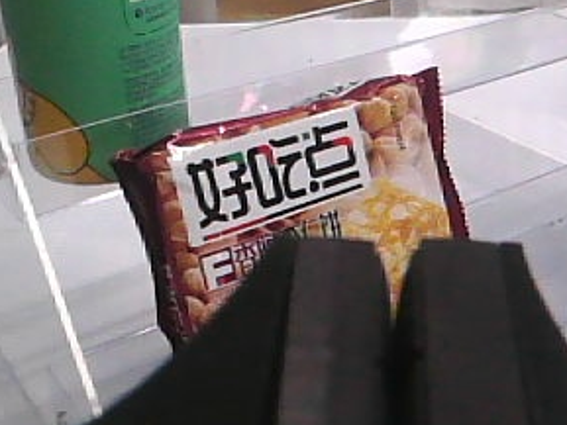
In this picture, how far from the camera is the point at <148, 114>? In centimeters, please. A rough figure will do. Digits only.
38
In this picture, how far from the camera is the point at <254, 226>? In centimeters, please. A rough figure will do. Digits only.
36
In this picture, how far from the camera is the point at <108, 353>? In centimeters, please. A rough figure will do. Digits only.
46
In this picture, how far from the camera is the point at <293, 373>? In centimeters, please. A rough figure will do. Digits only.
9
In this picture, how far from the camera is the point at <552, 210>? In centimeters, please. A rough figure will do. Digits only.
54
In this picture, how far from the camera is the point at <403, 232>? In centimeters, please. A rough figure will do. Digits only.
40
